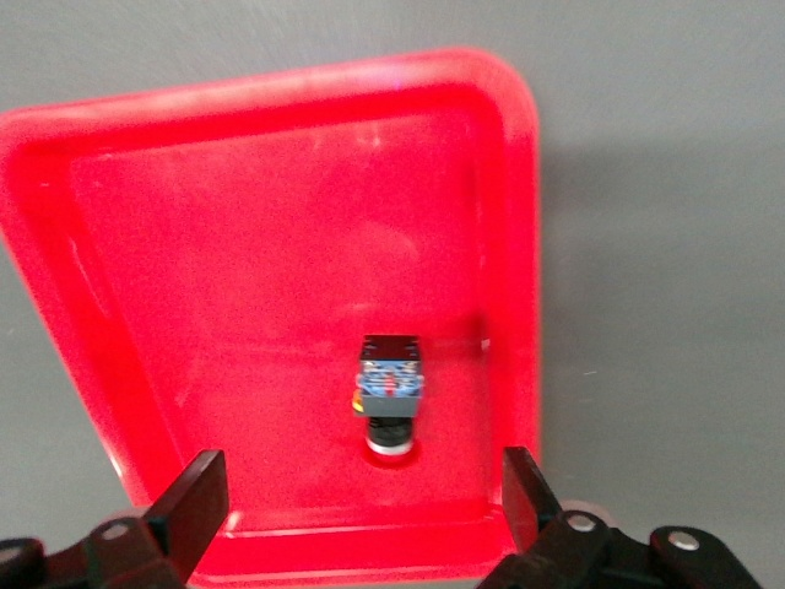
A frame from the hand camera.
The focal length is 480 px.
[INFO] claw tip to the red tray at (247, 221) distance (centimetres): 15.9
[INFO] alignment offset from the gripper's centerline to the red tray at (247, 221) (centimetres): 7.1 left, 9.6 up
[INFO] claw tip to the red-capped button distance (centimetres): 10.5
